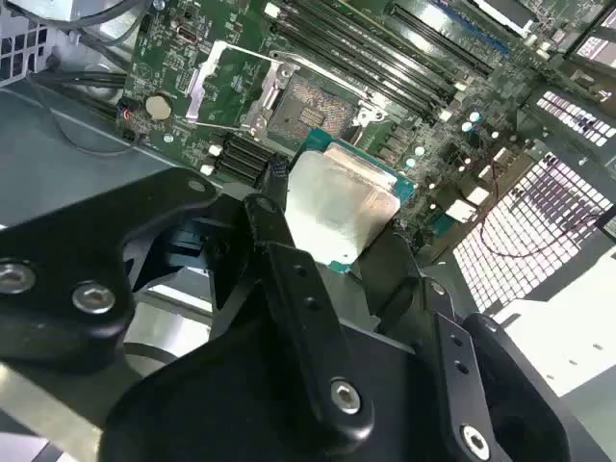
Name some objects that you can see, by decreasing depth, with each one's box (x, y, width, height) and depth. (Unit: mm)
1. black cable: [44, 82, 73, 39], 326 mm
2. black cable: [31, 71, 95, 18], 307 mm
3. metal CPU socket: [268, 74, 88, 73], 302 mm
4. black cable: [81, 34, 49, 36], 296 mm
5. green motherboard: [117, 0, 489, 235], 295 mm
6. black RAM slot: [285, 1, 170, 101], 284 mm
7. black RAM slot: [295, 0, 159, 85], 272 mm
8. black RAM slot: [287, 15, 160, 95], 272 mm
9. black RAM slot: [390, 5, 103, 72], 270 mm
10. black cable: [3, 0, 142, 30], 224 mm

